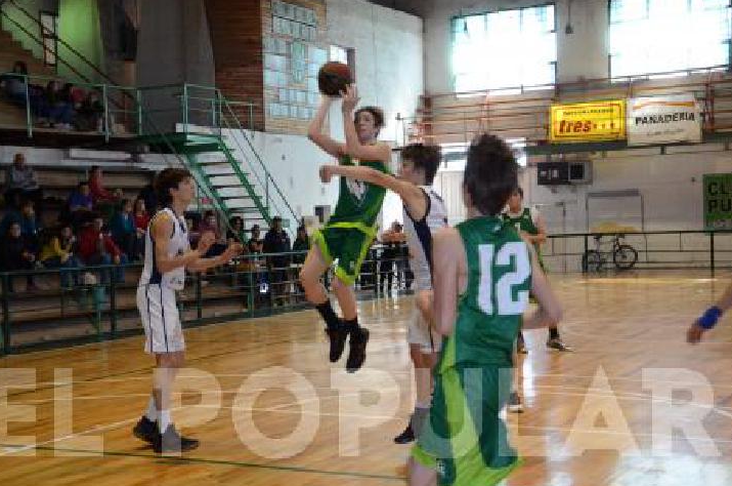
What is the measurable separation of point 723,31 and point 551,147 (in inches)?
207

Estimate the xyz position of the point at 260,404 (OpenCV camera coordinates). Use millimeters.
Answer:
(-907, 1386, 8374)

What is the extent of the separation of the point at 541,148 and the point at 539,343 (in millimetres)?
15099

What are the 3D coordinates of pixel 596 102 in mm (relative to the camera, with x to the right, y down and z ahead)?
(5975, -3652, 25457)

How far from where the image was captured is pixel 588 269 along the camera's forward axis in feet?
87.6

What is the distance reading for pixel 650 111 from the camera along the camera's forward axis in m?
24.7

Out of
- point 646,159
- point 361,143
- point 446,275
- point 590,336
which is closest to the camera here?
point 446,275

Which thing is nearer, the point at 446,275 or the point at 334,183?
the point at 446,275

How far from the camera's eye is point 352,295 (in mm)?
6832

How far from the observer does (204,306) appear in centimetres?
1672

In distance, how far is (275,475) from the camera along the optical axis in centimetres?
596

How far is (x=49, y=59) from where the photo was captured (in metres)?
22.5

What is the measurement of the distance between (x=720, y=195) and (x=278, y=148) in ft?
38.3

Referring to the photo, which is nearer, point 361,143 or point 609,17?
point 361,143

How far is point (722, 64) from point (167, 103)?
14212 millimetres

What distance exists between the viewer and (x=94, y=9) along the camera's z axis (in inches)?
898

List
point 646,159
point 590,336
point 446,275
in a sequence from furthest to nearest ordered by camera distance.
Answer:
point 646,159 → point 590,336 → point 446,275

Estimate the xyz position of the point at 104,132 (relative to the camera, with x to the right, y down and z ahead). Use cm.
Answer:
(-498, -210, 1860)

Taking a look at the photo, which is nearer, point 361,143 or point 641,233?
point 361,143

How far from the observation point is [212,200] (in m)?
19.6

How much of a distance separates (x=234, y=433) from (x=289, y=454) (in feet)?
2.86

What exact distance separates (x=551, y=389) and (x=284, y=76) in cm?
1613

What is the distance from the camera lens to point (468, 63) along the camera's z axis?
29253 mm
